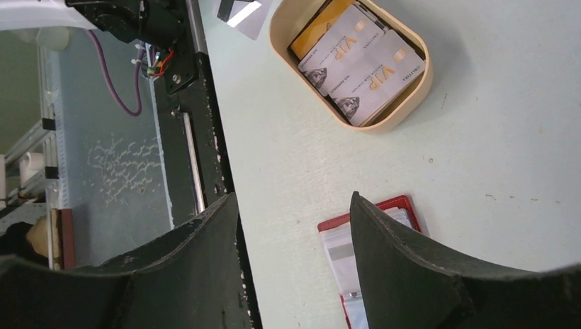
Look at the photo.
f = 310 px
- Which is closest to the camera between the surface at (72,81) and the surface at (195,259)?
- the surface at (195,259)
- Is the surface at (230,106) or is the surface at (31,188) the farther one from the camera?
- the surface at (31,188)
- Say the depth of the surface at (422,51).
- 280 millimeters
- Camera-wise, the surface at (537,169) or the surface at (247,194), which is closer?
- the surface at (537,169)
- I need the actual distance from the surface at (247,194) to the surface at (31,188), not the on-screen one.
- 671 millimeters
